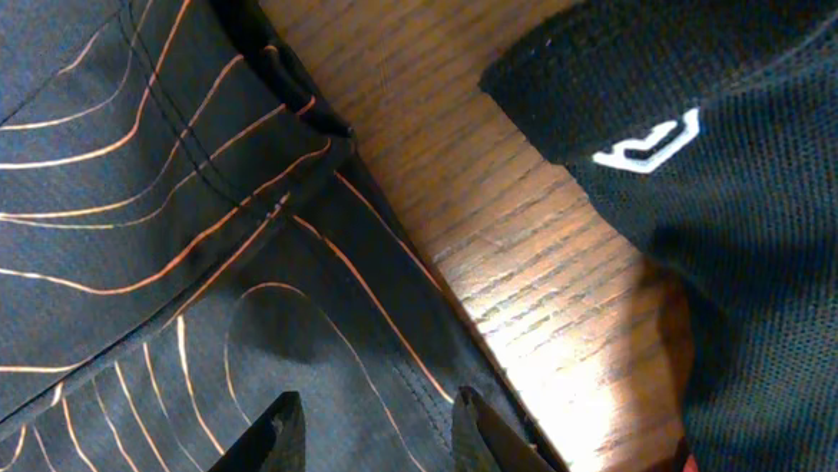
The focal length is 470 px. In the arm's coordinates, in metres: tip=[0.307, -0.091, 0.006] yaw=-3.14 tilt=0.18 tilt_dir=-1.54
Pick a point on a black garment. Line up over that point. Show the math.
Black garment: at (626, 63)
Spot straight below the gripper: (375, 380)
Gap right in the image ≈ 0.038 m
Gap up in the image ≈ 0.068 m
Image right, in the arm's axes = (cos(yaw), sin(yaw)) = (cos(-3.14), sin(-3.14)) = (-1.000, -0.002)
Image up, in the arm's axes = (-sin(yaw), cos(yaw)) = (0.002, -1.000)
Move = gap right × image right + gap up × image up = 0.038 × (-1.000, -0.002) + 0.068 × (0.002, -1.000) = (-0.038, -0.068) m
New position = tip + move = (0.307, -0.091) + (-0.038, -0.068) = (0.269, -0.159) m
Length of the move = √((-0.038)² + (-0.068)²) = 0.078 m
Already lined up (within 0.02 m)? 0.078 ≥ 0.02, so no
